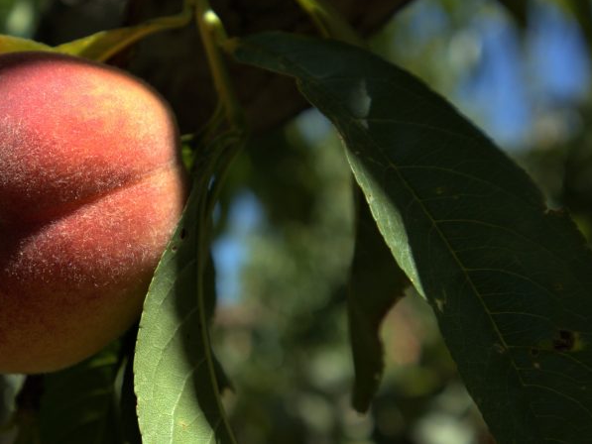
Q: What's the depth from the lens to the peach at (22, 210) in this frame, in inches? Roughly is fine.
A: Approximately 11 inches.
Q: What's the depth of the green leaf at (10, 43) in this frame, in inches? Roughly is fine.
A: Approximately 13 inches.
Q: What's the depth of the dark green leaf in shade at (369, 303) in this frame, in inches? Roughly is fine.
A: Approximately 12 inches.
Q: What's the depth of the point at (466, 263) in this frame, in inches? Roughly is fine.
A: Approximately 11 inches.
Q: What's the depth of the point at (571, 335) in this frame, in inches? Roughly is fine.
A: Approximately 11 inches.
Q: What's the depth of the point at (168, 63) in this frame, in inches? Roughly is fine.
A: Approximately 15 inches.
